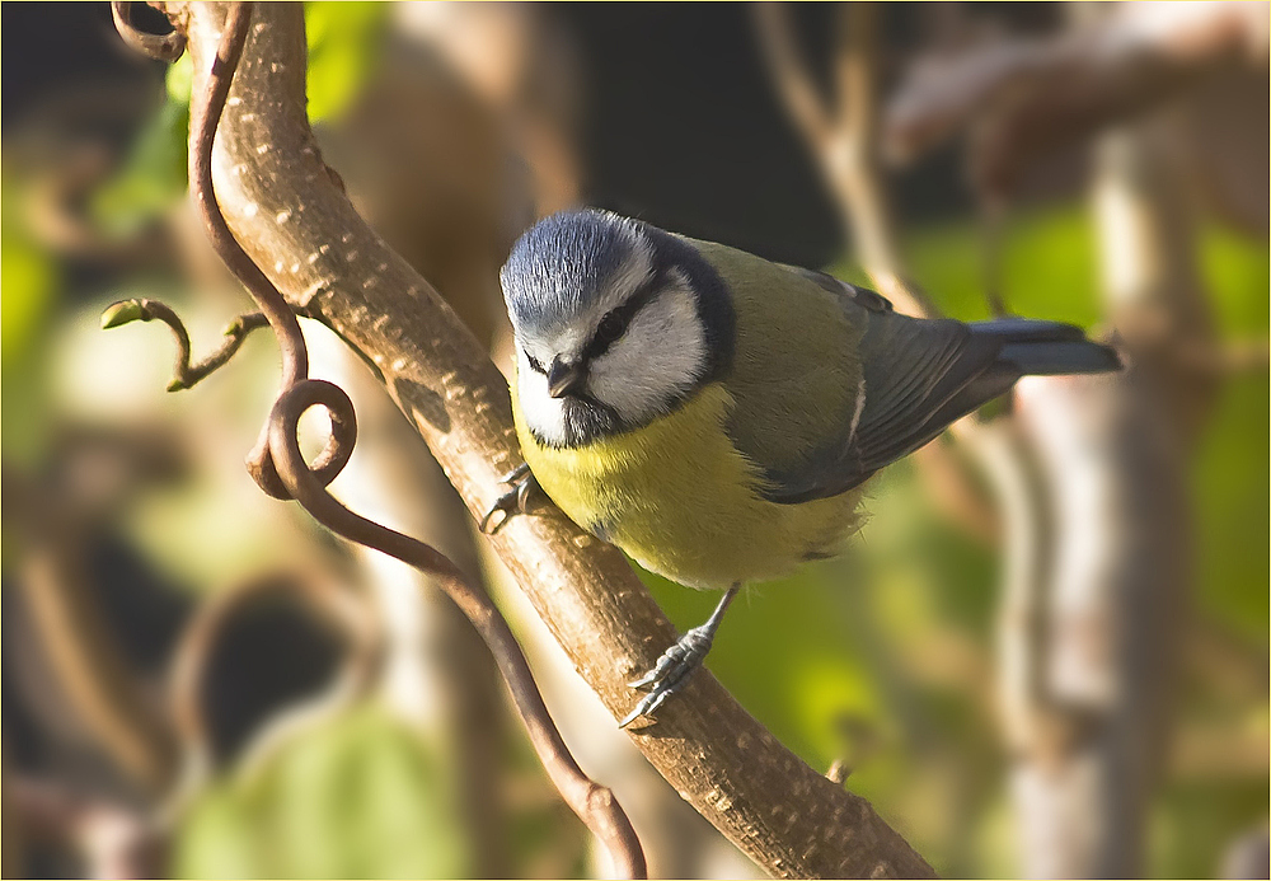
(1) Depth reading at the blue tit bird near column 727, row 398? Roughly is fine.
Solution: 26 cm
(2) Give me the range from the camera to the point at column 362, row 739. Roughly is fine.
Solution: 33 cm
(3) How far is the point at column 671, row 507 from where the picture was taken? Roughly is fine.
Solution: 26 cm
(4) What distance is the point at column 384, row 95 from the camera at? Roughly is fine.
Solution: 32 cm
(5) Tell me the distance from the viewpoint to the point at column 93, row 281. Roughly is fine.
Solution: 34 cm
